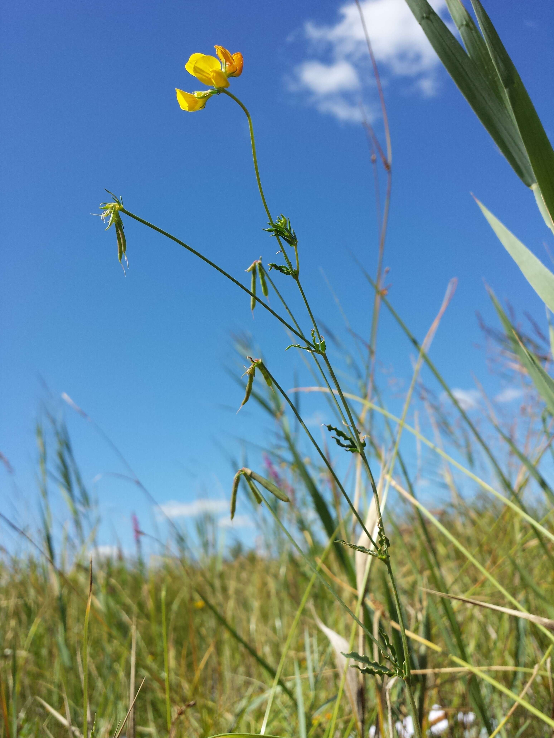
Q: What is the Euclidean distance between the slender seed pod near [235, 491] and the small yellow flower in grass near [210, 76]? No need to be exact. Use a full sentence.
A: The direct distance between the slender seed pod near [235, 491] and the small yellow flower in grass near [210, 76] works out to 18 centimetres.
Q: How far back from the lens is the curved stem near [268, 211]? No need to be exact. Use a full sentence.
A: The range from the camera to the curved stem near [268, 211] is 28 centimetres.
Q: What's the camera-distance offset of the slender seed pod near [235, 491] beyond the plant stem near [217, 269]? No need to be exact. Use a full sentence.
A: The distance from the camera to the slender seed pod near [235, 491] exceeds that to the plant stem near [217, 269] by 4 centimetres.
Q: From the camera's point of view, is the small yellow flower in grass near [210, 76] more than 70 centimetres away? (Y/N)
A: N
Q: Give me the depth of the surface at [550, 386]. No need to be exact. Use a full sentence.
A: Seen from the camera, the surface at [550, 386] lies at a depth of 35 centimetres.
